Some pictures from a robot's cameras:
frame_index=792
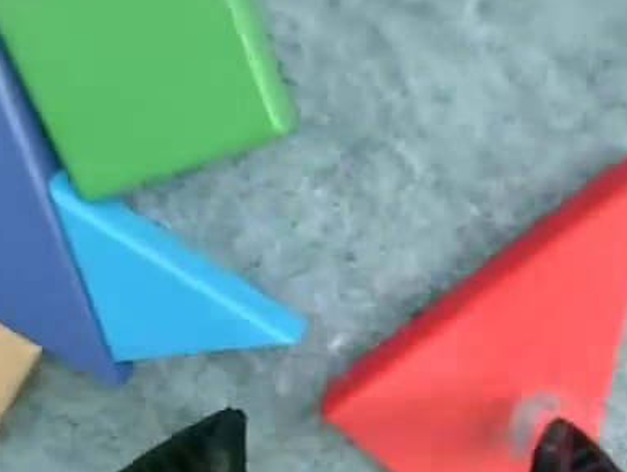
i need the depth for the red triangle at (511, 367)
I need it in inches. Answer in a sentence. From the viewpoint of this photo, the red triangle at (511, 367) is 4.7 inches away.
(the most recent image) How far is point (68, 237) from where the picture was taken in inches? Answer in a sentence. From the look of it, point (68, 237) is 4.6 inches from the camera.
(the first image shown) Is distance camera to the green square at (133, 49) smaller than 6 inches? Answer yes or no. yes
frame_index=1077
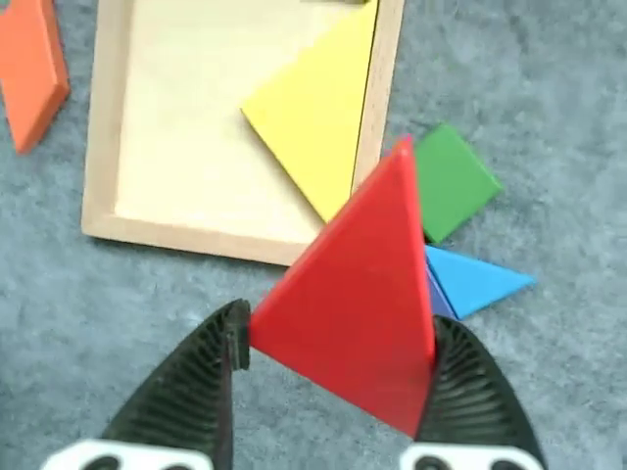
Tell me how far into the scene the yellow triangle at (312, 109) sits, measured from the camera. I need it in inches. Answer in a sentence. Looking through the camera, the yellow triangle at (312, 109) is about 6.9 inches away.
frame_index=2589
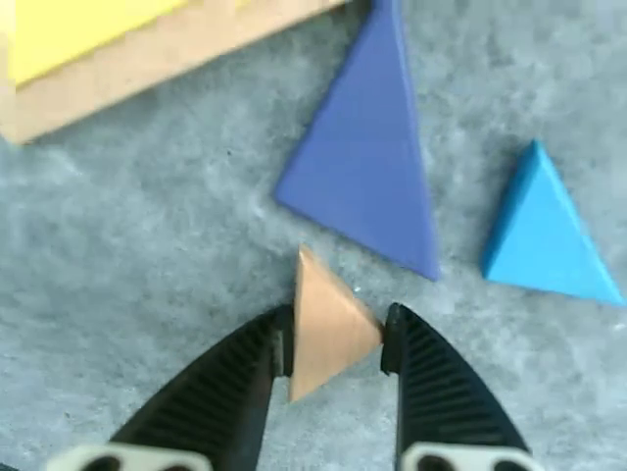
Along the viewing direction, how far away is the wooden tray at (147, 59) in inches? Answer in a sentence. The wooden tray at (147, 59) has a depth from the camera of 3.3 inches.
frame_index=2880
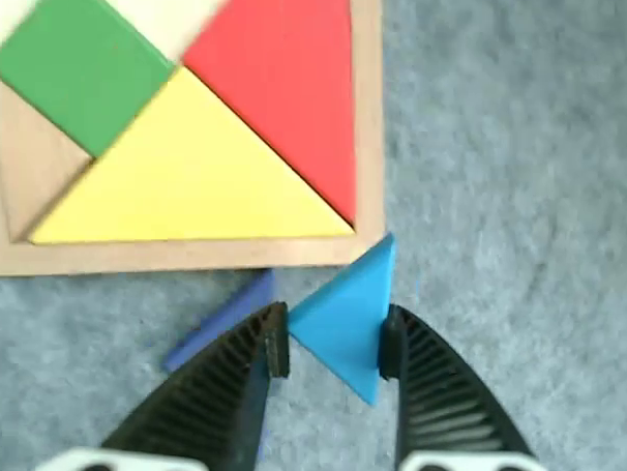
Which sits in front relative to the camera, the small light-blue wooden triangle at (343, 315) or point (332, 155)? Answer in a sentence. Of the small light-blue wooden triangle at (343, 315) and point (332, 155), the one in front from the camera's view is the small light-blue wooden triangle at (343, 315).
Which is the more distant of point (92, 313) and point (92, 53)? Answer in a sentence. Of point (92, 313) and point (92, 53), the one with the larger depth is point (92, 313).
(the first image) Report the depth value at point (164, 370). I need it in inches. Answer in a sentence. The range from the camera to point (164, 370) is 5.3 inches.
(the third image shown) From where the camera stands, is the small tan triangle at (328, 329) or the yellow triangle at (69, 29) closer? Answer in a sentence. Of the small tan triangle at (328, 329) and the yellow triangle at (69, 29), the shallower in depth is the yellow triangle.
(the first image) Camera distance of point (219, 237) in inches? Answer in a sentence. Relative to the camera, point (219, 237) sits at a depth of 4.9 inches.
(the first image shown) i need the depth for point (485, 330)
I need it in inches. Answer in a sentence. The estimated depth of point (485, 330) from the camera is 4.6 inches.
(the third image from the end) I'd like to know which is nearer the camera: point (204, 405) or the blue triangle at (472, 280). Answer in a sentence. Between point (204, 405) and the blue triangle at (472, 280), the one that comes first in depth is point (204, 405).
